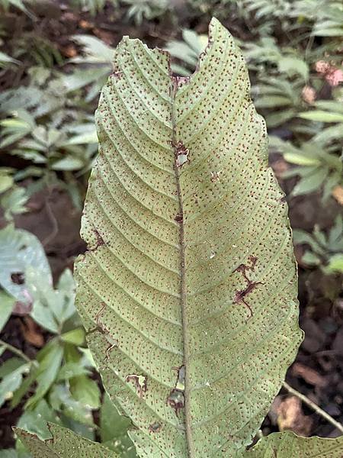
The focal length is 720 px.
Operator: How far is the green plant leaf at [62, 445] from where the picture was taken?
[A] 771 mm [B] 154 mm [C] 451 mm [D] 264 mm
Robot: C
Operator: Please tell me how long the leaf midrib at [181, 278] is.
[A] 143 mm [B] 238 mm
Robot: B
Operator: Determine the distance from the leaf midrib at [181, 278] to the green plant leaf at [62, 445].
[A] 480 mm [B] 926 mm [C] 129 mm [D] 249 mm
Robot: C
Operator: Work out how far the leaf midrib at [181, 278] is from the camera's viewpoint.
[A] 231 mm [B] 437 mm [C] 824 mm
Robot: B
